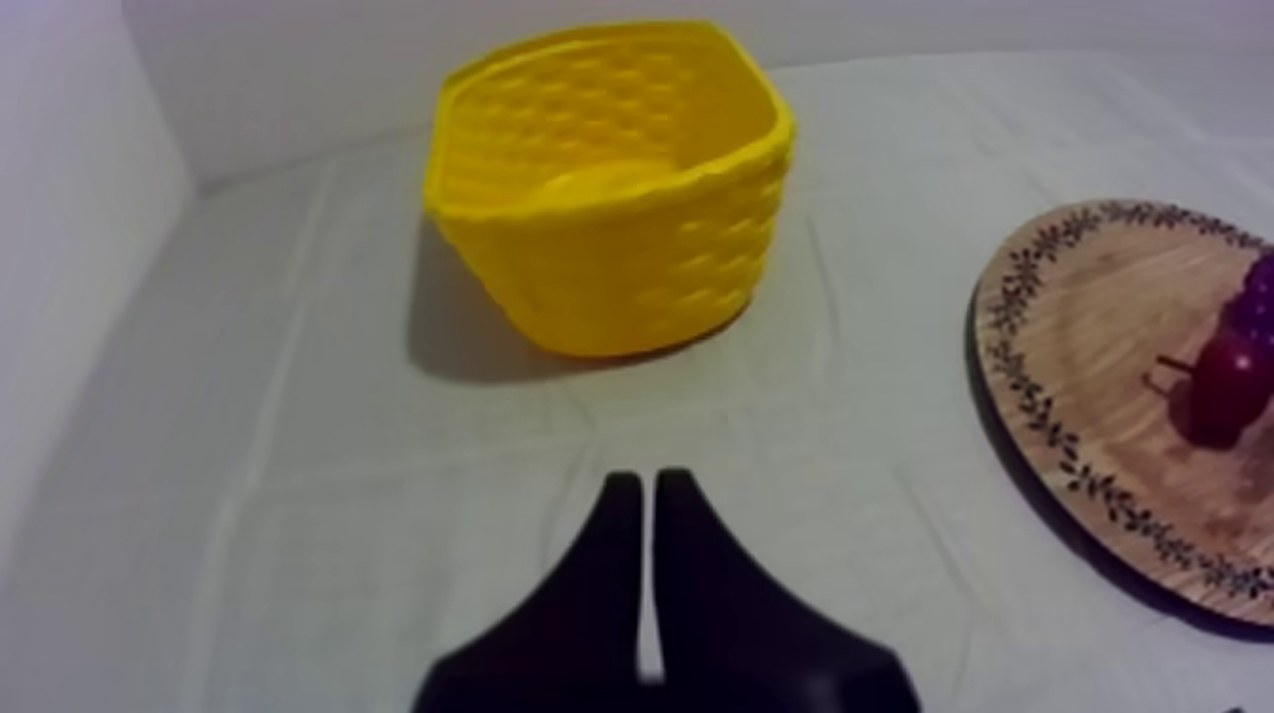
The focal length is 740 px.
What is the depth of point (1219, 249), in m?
0.398
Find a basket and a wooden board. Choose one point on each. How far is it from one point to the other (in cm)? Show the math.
Basket: at (607, 164), depth ≈ 53.4 cm
Wooden board: at (1108, 285), depth ≈ 38.9 cm
Gap in the image plane ≈ 33.3 cm
Depth gap = 53.4 - 38.9 = 14.5 cm
Distance = √(gap in the image plane² + depth gap²) = √(33.3² + 14.5²) = 36.3 cm
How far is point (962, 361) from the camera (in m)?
0.373
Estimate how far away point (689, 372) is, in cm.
40.0
